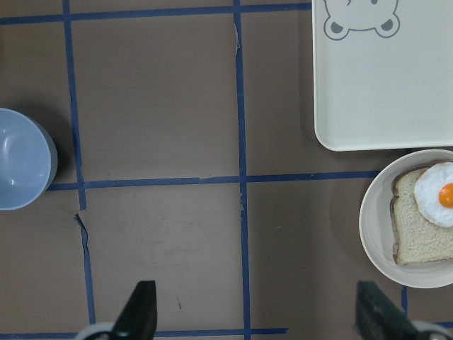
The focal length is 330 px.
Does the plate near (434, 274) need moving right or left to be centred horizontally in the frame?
left

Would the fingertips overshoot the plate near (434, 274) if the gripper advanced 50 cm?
yes

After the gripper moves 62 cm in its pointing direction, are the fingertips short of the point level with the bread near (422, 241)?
no

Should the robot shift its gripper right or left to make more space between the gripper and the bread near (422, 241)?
left

